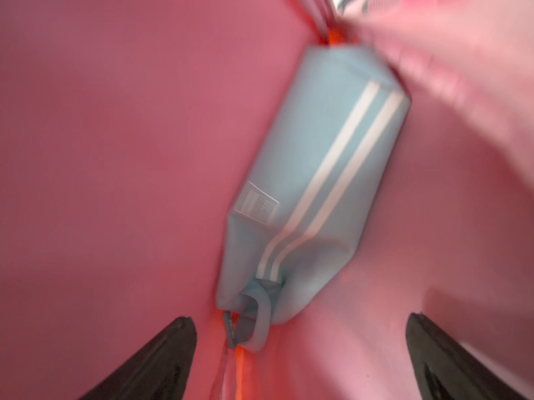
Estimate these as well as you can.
**The pale blue pouch at <332, 178>: lateral and vertical shift needed to align the TCP? Measure in cm. Answer in a sentence.**
Slide 2.0 cm right and 4.0 cm up.

**Say the depth of the pale blue pouch at <332, 178>. Measure in cm. Tell me briefly.**
12.7 cm.

